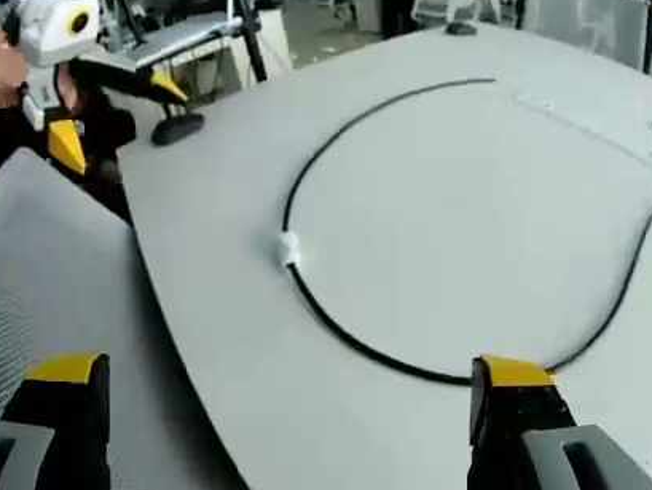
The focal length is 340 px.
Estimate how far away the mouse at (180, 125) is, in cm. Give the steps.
True span ≈ 9.8 cm
Edges: (151, 140), (201, 115)
Apparent span = √((201 - 151)² + (140 - 115)²) = 56 px
Depth = focal length × true span / apparent span = 340 × 9.8 / 56 = 59.5 cm
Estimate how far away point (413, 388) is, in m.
0.18
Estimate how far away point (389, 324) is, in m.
0.22
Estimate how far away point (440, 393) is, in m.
0.17
